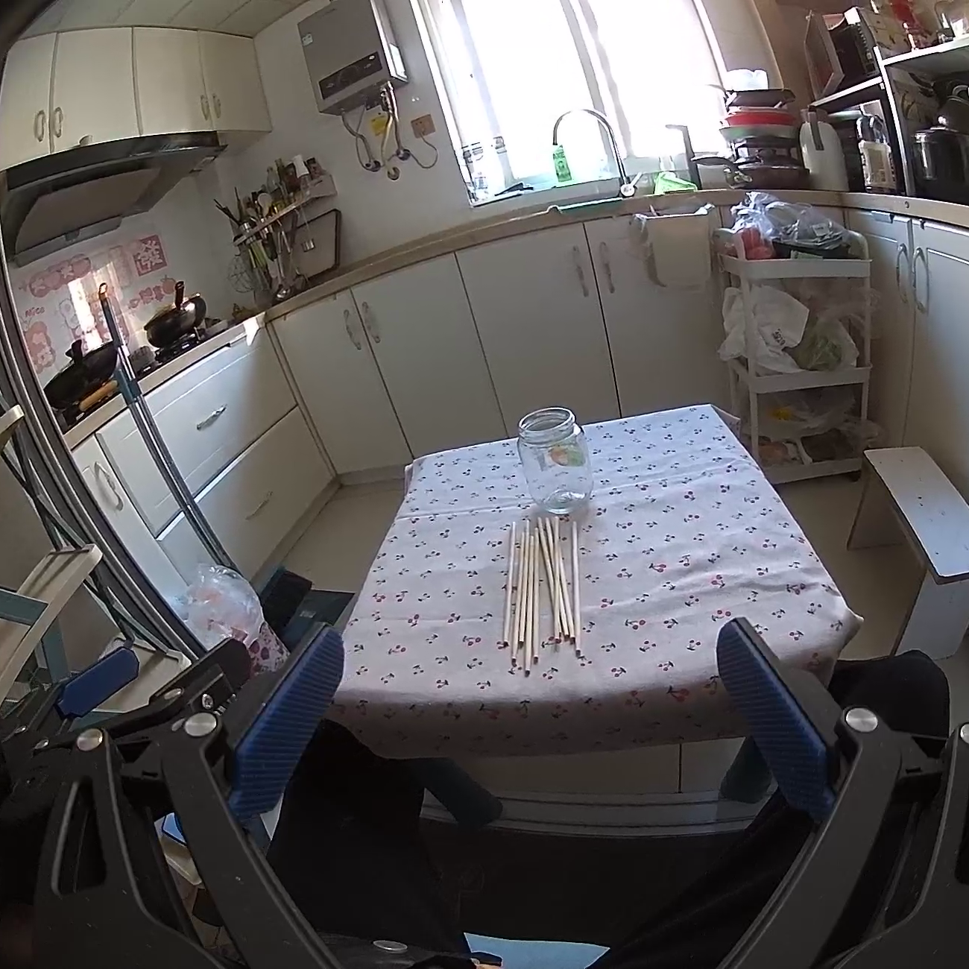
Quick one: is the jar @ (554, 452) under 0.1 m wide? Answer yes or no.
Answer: Yes.
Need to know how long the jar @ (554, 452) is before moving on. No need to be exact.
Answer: 0.13 m.
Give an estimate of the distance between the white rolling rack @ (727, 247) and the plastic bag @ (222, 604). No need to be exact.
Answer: 1.36 m.
